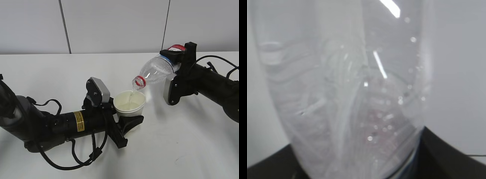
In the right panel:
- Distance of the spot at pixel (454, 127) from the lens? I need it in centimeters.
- 36 centimeters
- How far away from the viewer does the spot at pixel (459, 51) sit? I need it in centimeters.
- 34 centimeters
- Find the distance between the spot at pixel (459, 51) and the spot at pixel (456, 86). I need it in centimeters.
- 7 centimeters
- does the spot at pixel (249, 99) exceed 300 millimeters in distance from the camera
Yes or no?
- No
